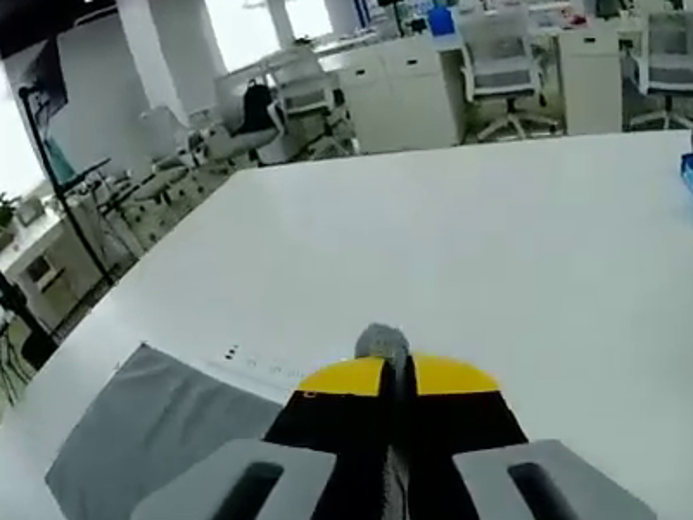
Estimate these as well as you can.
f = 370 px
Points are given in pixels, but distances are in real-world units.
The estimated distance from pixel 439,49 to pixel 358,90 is 683 mm.
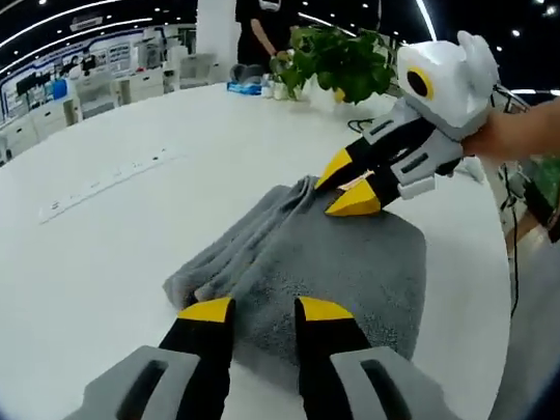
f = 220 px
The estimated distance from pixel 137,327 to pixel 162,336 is 24 mm.
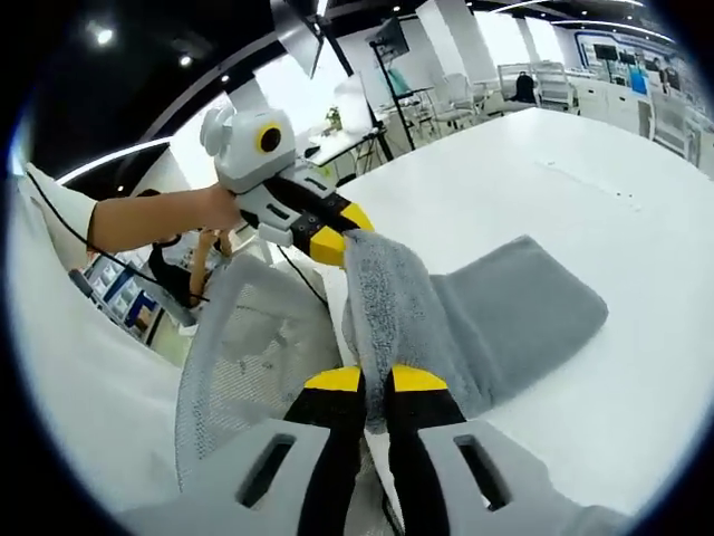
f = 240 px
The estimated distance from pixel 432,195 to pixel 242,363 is 491 mm.
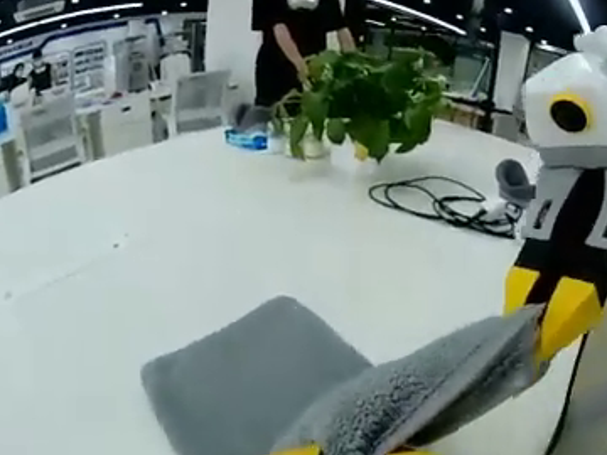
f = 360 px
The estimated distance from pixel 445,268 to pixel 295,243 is 218 mm.
